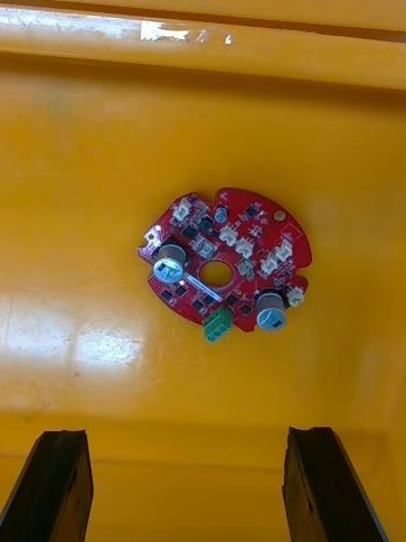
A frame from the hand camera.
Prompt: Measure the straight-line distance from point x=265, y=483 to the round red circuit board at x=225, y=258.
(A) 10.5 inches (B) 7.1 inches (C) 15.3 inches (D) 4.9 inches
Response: B

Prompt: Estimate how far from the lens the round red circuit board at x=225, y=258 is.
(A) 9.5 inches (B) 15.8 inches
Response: A

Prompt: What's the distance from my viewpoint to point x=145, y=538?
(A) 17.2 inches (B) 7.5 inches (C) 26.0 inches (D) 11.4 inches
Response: D

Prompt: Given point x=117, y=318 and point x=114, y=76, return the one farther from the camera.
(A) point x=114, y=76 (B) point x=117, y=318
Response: B

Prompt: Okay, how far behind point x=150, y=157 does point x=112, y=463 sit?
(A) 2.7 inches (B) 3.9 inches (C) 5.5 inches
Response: B

